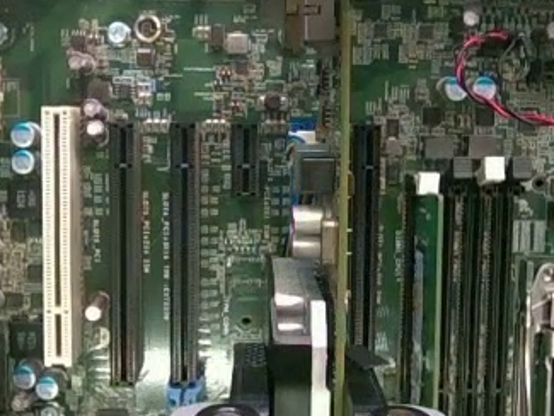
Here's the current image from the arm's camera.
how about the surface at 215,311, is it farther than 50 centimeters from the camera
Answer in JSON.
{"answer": false}

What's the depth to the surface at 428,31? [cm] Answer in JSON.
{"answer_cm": 22.7}

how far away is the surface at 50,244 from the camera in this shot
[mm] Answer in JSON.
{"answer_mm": 219}

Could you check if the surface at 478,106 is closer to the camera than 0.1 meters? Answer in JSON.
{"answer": false}

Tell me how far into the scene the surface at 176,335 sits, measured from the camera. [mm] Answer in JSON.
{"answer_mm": 237}

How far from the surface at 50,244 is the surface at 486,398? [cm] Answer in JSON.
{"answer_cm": 16.0}

